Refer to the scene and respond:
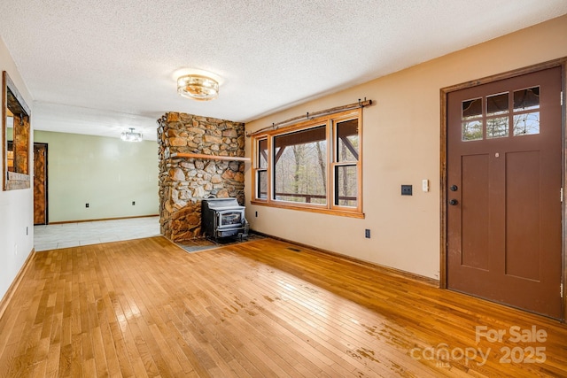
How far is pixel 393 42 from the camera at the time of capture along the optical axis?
247cm

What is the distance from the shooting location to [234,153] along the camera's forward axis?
18.9 feet

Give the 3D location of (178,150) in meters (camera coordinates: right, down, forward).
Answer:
(-2.00, -0.72, 4.96)

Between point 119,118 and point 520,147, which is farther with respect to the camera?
point 119,118

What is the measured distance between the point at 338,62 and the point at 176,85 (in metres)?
2.18

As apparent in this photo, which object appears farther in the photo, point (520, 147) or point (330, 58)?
point (330, 58)

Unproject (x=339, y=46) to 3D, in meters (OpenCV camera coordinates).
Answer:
(0.55, -1.39, 2.55)

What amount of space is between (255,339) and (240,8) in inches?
97.5

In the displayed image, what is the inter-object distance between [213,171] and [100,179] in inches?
163

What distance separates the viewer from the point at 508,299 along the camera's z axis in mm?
2359

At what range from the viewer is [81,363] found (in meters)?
1.62

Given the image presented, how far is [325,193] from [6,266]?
155 inches

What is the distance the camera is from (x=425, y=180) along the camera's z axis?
2.88 m

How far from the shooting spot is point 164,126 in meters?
5.08

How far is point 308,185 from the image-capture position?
4805 mm

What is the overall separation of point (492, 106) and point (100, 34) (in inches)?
144

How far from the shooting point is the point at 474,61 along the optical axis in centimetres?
254

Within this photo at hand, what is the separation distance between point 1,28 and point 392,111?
389cm

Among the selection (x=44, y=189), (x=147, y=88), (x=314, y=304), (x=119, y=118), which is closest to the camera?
(x=314, y=304)

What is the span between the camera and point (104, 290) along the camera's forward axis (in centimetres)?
272

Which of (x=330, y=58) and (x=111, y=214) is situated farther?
(x=111, y=214)

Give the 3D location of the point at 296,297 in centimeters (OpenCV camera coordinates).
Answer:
(13, 107, 256)

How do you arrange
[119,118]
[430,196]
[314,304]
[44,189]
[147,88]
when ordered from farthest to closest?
[44,189] > [119,118] > [147,88] > [430,196] > [314,304]
